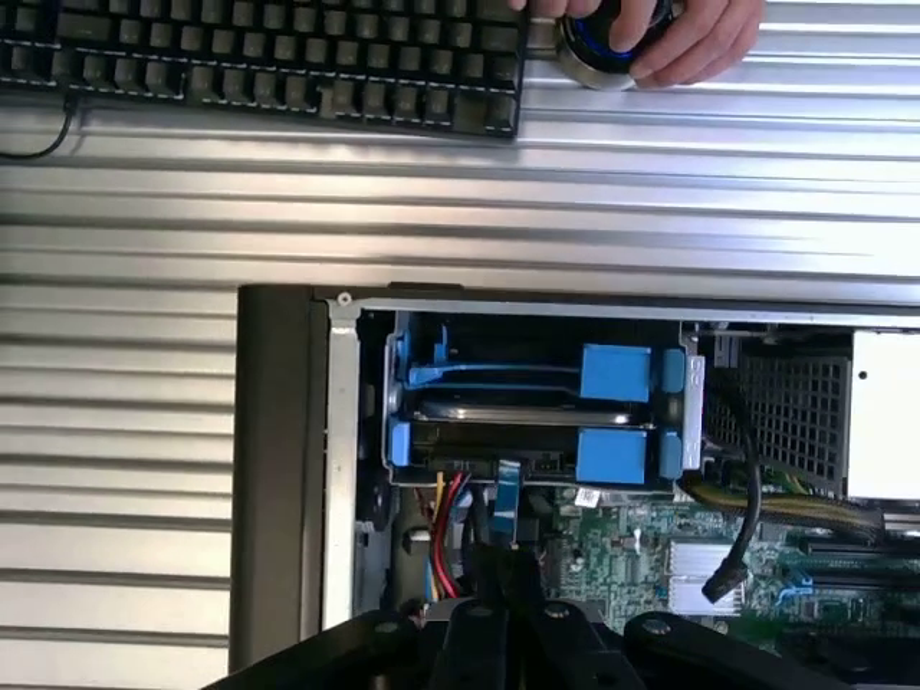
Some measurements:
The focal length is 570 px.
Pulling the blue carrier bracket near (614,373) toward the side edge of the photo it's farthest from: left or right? left
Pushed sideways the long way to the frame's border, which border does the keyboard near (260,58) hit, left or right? right
